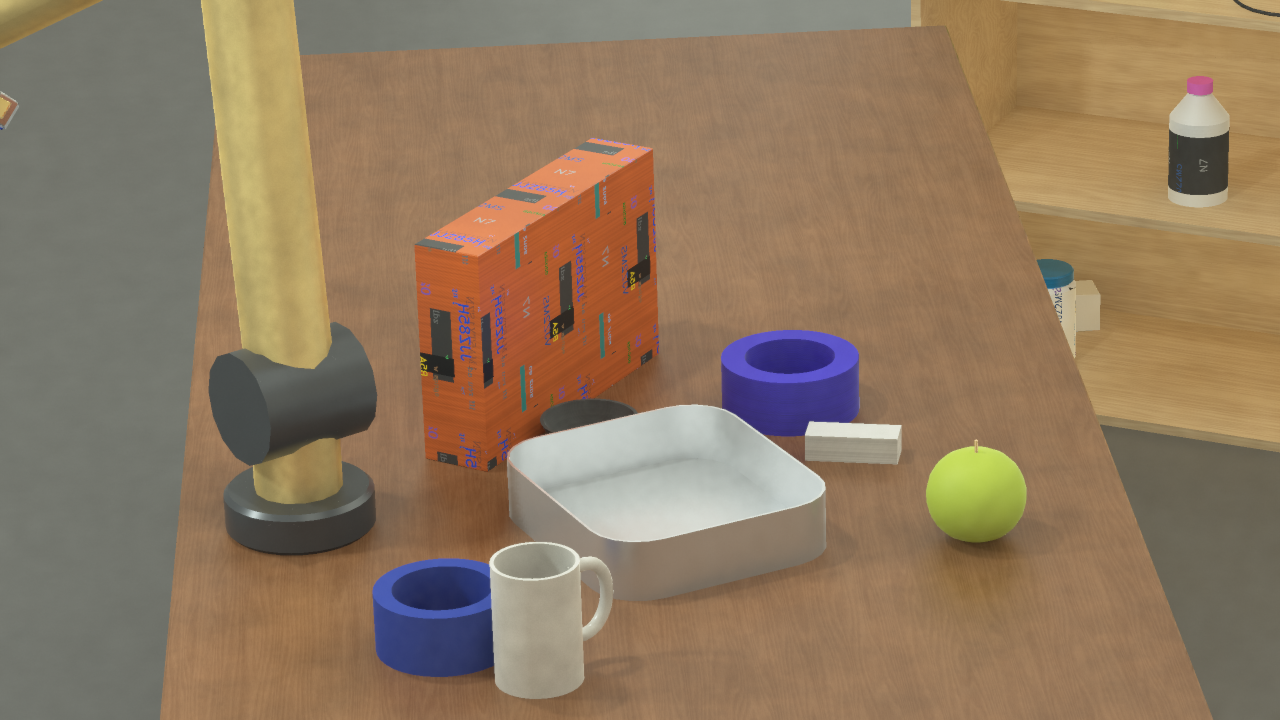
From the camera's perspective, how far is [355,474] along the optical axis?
3546 millimetres

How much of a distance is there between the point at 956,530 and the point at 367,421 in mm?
472

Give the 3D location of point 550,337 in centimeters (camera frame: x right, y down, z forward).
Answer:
(-7.4, -1.9, 367.8)

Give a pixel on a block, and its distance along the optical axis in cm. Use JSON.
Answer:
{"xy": [853, 443], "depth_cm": 361.7}

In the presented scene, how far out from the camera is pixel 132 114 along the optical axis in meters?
6.34

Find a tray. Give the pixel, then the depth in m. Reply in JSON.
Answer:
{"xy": [669, 500], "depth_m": 3.559}

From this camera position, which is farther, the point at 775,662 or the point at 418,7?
the point at 418,7

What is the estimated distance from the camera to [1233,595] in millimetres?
4787

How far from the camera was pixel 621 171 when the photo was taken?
147.04 inches

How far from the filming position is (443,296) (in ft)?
11.77

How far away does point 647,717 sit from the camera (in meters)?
3.22

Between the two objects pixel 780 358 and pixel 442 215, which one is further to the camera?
pixel 442 215

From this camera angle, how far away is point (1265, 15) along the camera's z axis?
4.96 metres

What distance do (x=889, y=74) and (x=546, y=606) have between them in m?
1.41

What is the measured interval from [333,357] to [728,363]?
387 millimetres

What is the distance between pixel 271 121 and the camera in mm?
3394

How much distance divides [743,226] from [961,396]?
450 millimetres

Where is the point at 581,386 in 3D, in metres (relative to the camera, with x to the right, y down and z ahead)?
(-0.049, 0.022, 3.739)

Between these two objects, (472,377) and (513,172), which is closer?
(472,377)
